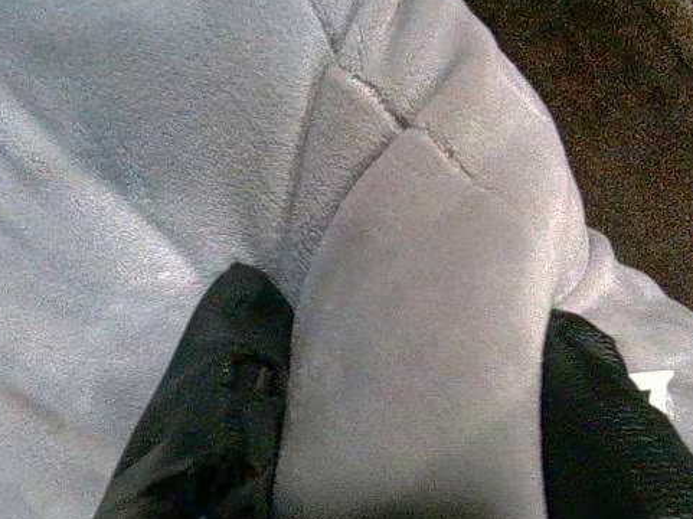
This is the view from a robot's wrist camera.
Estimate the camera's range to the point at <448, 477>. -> ~2.5 in
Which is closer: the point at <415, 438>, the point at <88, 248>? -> the point at <415, 438>
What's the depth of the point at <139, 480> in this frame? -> ~2.3 in
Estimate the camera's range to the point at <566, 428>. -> ~2.6 in
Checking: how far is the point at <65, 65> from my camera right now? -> ~3.4 in
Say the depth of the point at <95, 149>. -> ~3.7 in
